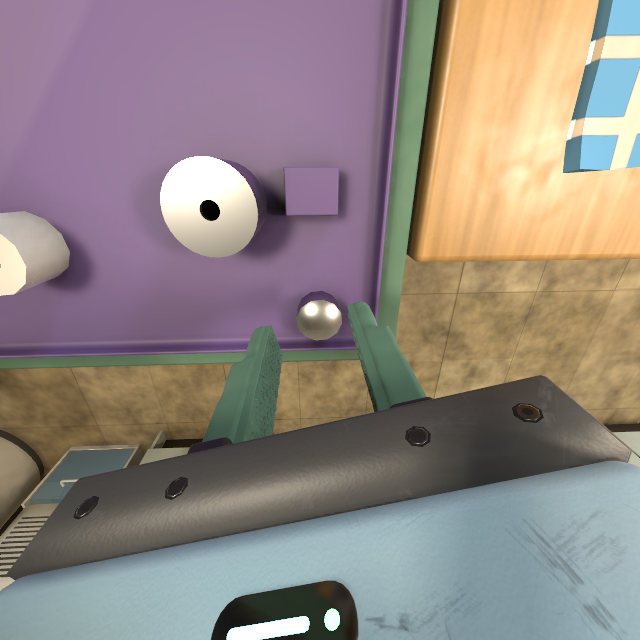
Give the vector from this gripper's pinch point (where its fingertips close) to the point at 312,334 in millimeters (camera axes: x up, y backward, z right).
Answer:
(-4, -42, -2)

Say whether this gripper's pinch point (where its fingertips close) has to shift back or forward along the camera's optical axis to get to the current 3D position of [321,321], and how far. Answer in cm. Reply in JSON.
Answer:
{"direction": "forward", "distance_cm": 3.8}

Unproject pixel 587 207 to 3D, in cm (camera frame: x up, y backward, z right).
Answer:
(7.3, -18.8, 17.4)

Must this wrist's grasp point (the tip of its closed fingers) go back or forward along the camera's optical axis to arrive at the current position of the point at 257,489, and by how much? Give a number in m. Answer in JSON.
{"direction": "back", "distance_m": 0.098}

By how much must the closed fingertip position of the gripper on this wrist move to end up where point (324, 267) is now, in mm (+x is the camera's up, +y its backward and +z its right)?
(41, -42, 6)

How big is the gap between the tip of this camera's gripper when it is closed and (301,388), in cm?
114.9

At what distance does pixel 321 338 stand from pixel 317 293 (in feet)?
0.102

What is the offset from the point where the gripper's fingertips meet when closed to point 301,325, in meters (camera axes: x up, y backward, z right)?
(0.002, -0.041, -0.009)

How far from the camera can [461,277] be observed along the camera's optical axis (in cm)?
105.8

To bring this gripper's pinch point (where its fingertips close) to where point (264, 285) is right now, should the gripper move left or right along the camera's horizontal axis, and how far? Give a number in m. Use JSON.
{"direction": "left", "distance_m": 0.035}

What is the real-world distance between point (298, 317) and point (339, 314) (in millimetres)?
27

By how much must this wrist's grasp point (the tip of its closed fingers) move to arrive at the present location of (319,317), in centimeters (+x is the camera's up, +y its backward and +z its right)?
(0.7, -3.7, 0.3)

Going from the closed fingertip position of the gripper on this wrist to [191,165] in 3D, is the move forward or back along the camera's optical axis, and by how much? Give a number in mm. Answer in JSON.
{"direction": "back", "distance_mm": 18}

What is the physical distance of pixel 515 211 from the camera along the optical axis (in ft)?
0.614

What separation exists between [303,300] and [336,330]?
0.031 m

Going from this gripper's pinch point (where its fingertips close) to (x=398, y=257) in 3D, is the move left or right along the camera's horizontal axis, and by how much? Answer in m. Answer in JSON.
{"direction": "right", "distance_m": 0.057}

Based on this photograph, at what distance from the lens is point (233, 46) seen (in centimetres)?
14.3

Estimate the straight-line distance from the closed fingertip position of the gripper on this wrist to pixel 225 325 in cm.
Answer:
8.8

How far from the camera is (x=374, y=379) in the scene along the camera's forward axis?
0.093 meters

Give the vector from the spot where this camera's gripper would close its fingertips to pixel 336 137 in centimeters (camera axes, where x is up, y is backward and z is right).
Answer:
(10.8, -0.9, 1.3)
